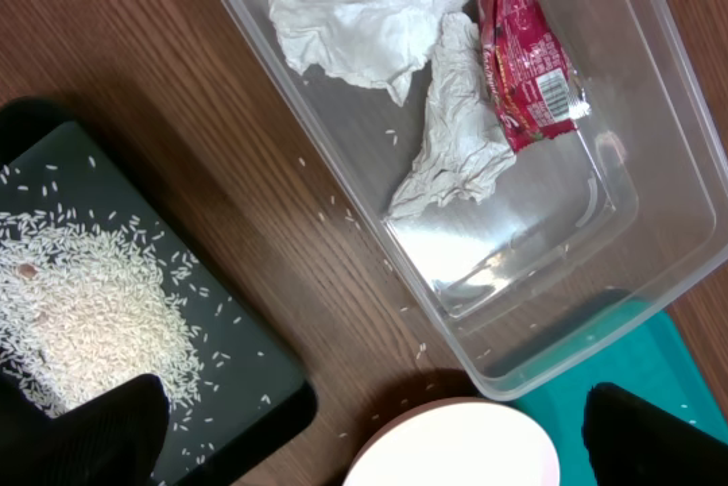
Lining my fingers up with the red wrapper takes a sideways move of 4 inches to the right.
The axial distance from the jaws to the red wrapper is 9 inches.
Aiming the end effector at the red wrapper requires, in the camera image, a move up.
